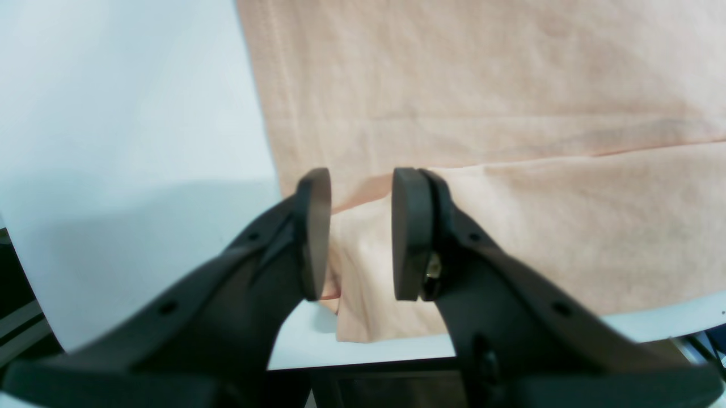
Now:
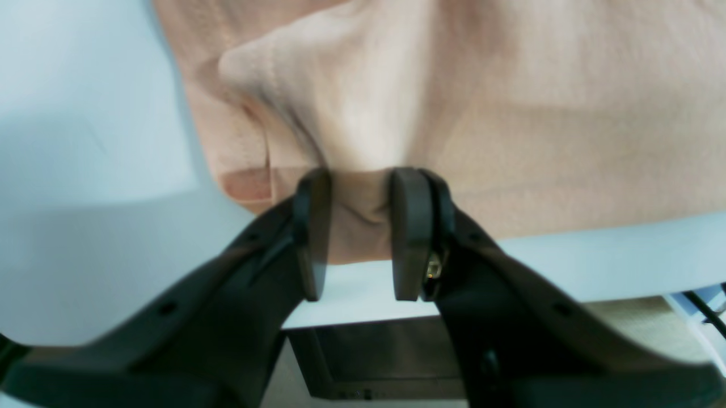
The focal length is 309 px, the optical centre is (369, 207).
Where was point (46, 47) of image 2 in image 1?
[198, 195]
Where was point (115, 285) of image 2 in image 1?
hidden
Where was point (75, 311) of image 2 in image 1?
hidden
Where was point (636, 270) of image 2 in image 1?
hidden
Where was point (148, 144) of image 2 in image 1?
hidden
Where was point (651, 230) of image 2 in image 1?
hidden
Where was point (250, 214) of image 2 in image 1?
hidden
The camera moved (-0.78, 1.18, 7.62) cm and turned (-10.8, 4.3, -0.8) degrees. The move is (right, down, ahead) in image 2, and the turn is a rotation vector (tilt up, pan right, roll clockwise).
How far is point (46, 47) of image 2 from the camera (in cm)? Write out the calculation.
In image 1: (198, 195)
Lens distortion: too large to triangulate
Depth by eye ≈ 10.7 cm
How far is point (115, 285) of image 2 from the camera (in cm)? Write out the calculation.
In image 1: hidden, so can't triangulate
Depth by eye ≈ 15.8 cm
